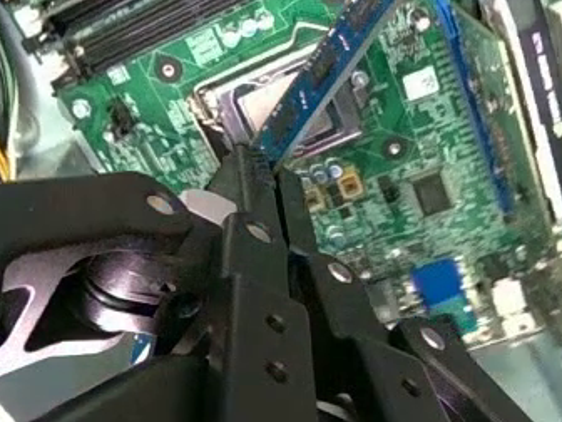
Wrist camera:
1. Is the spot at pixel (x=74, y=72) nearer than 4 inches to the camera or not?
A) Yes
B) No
B
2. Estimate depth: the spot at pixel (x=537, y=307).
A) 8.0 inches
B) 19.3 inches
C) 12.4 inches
C
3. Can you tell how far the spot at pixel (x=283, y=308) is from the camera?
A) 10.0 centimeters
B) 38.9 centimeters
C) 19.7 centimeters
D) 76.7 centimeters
A
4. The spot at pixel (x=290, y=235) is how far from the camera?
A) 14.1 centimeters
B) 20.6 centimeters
A
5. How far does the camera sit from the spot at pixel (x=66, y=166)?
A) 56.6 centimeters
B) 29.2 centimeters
B
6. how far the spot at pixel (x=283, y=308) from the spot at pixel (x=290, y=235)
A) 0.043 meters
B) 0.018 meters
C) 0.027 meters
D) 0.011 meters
A
